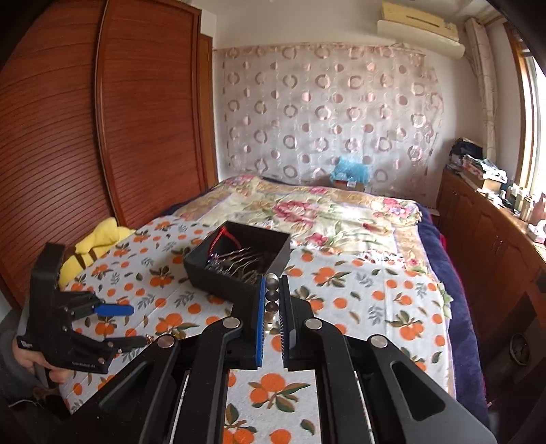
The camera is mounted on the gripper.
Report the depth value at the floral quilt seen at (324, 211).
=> I'd estimate 116.5 centimetres.
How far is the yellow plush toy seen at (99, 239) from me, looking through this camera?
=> I'd estimate 55.6 centimetres.
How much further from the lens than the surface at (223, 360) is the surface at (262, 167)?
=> Around 218.6 centimetres, I think.
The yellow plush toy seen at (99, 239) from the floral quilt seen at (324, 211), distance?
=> Looks like 110.0 centimetres.
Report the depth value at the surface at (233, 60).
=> Looks like 169.2 centimetres.
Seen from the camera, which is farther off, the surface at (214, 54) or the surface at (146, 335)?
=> The surface at (214, 54) is the farther one.
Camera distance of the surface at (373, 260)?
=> That's 73.0 centimetres.
